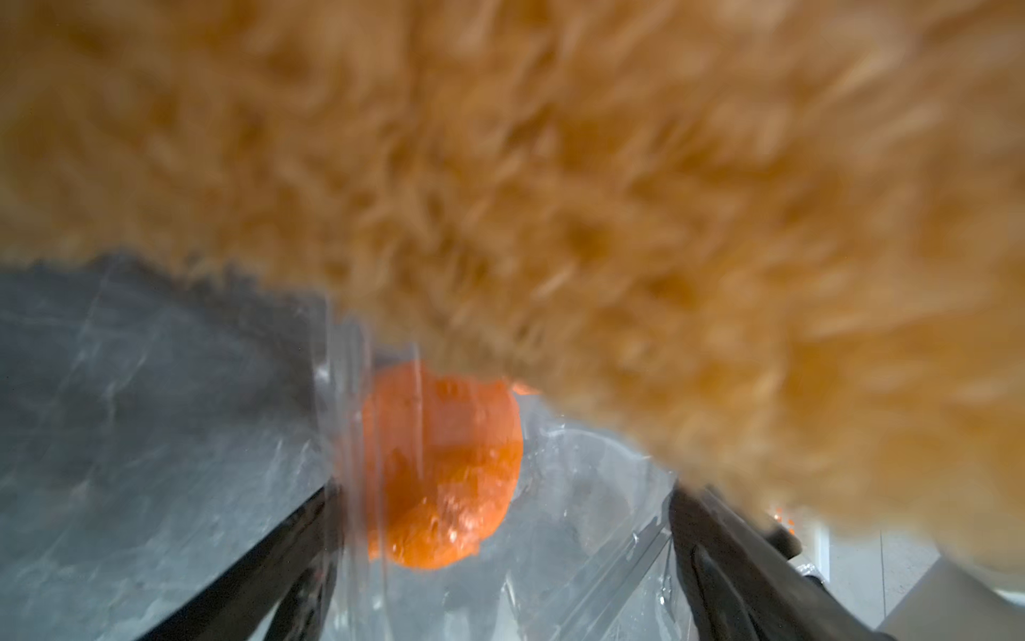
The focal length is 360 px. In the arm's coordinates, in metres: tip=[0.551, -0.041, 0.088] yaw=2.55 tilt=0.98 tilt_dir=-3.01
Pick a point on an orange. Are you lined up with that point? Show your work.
Orange: at (444, 466)
Going straight down, the gripper lands at: (457, 488)
Offset right in the image ≈ -0.003 m
Offset up in the image ≈ 0.006 m
Image right, in the arm's axes = (cos(yaw), sin(yaw)) = (cos(2.55), sin(2.55)) = (-0.830, 0.558)
Image up, in the arm's axes = (-sin(yaw), cos(yaw)) = (-0.558, -0.830)
Move = offset right · image right + offset up · image up = -0.003 · (-0.830, 0.558) + 0.006 · (-0.558, -0.830) = (-0.001, -0.007) m
Target = tip + move = (0.551, -0.041) + (-0.001, -0.007) = (0.550, -0.048) m
Length of the move = √((-0.001)² + (-0.007)²) = 0.007 m
Lined up (within 0.02 m)? 0.007 < 0.02, so yes
